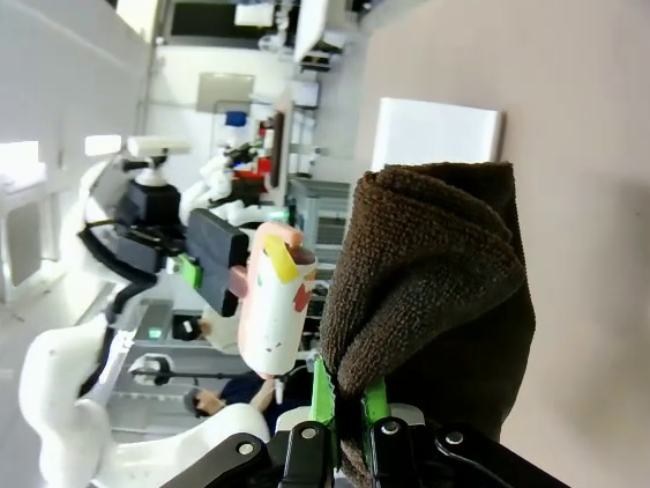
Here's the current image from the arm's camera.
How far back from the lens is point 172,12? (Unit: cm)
That's 475.1 cm.

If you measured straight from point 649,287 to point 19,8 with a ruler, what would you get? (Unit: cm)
Best guess: 307.3 cm.

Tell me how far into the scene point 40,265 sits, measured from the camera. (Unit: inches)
102.9 in from the camera.

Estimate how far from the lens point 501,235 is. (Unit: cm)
Roughly 12.1 cm from the viewpoint.

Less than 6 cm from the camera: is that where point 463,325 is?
No.

